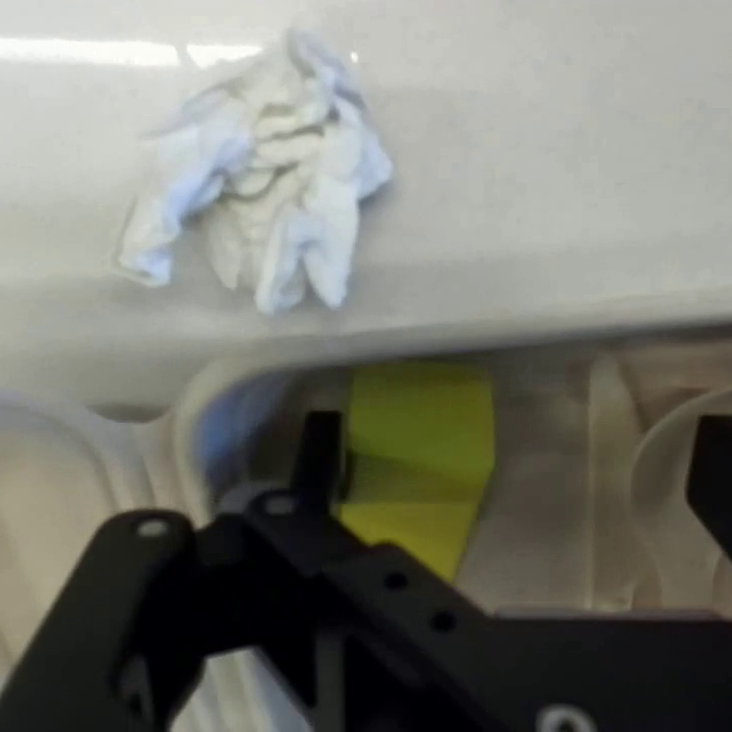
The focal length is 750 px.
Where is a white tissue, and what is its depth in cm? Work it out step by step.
Position in the image: (268, 150)
Edge pixels: (155, 137), (360, 199)
Size in pixels = sqrt((360 - 155)**2 + (199 - 137)**2) = 214 px
True size ~ 3.5 cm
Depth = focal length * true size / size in pixels = 750 * 3.5 / 214 = 12.3 cm
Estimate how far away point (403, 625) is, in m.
0.085
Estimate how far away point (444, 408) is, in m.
0.152
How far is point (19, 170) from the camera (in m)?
0.148
